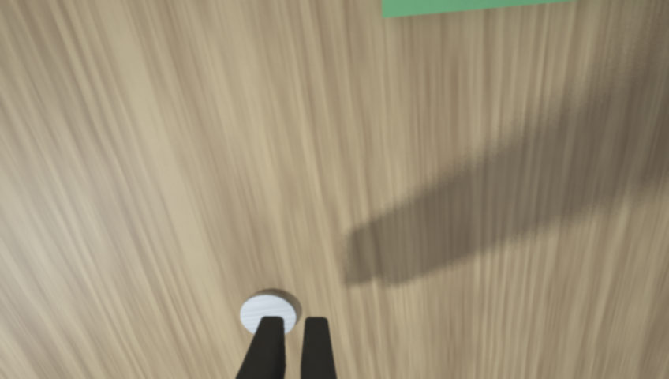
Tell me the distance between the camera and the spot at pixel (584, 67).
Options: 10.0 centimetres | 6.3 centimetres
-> 10.0 centimetres
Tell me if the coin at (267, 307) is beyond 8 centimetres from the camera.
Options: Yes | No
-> Yes
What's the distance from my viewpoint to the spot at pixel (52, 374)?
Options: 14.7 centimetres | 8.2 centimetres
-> 14.7 centimetres
